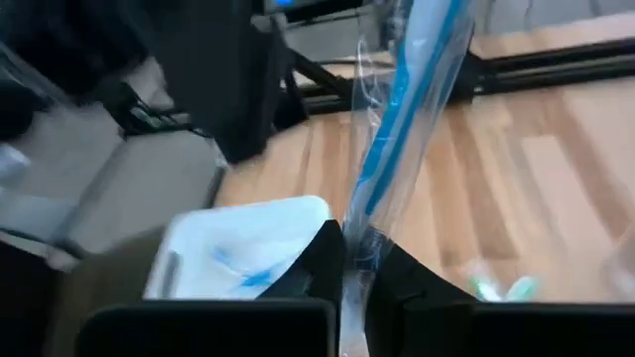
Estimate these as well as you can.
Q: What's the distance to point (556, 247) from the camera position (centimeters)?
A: 35.0 centimeters
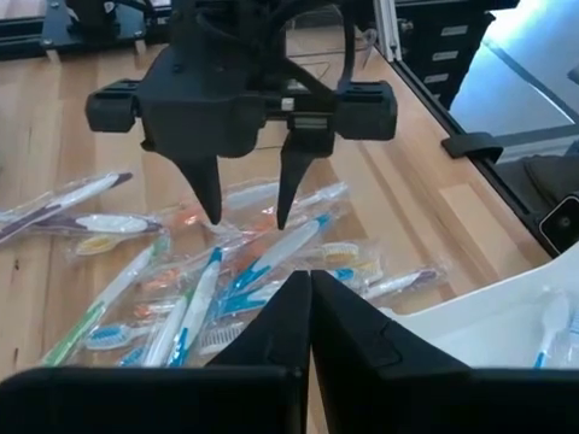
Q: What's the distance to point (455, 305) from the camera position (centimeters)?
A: 24.6 centimeters
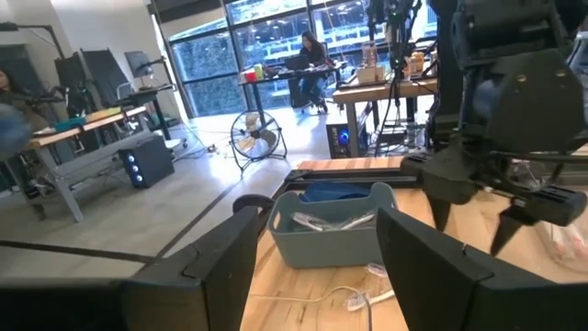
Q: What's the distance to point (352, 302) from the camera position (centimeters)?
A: 40.4 centimeters
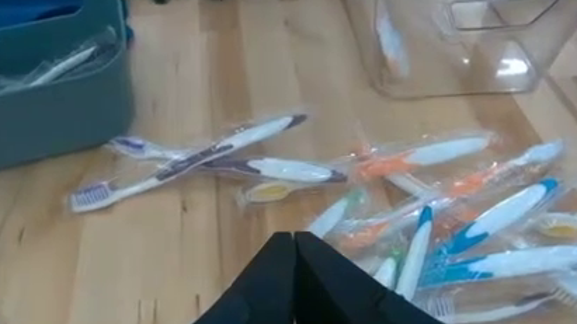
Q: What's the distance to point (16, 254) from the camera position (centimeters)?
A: 29.9 centimeters
